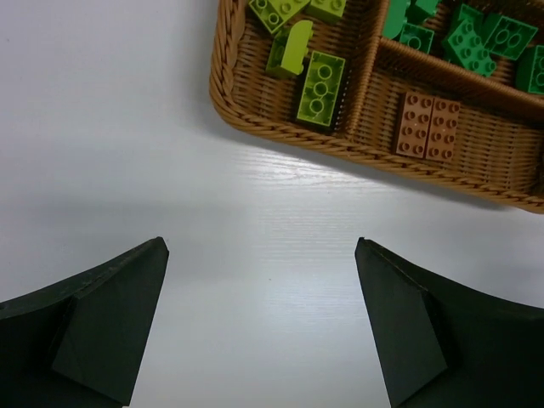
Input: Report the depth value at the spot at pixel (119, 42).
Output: 30 cm
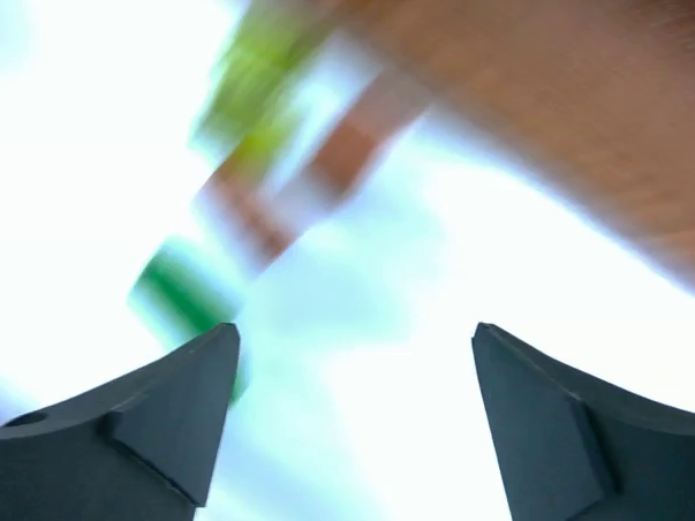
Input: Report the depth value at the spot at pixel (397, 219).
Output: 26 cm
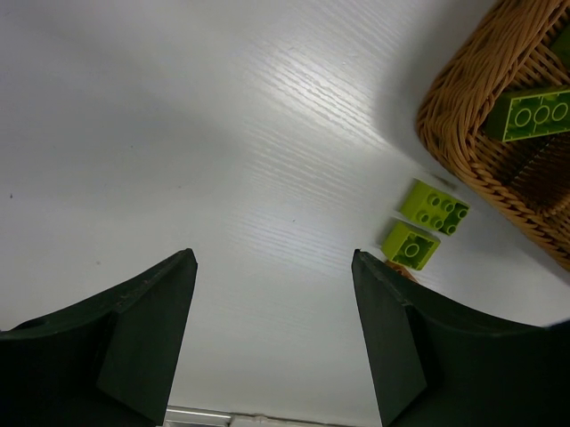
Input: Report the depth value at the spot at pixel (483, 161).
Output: 29 cm
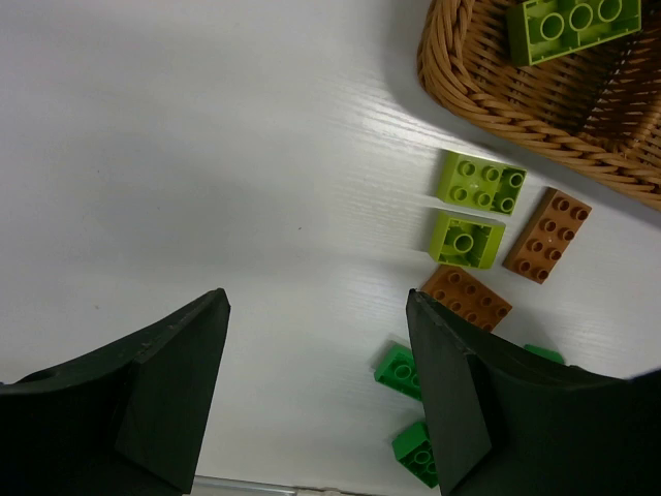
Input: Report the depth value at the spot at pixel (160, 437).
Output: 9 cm
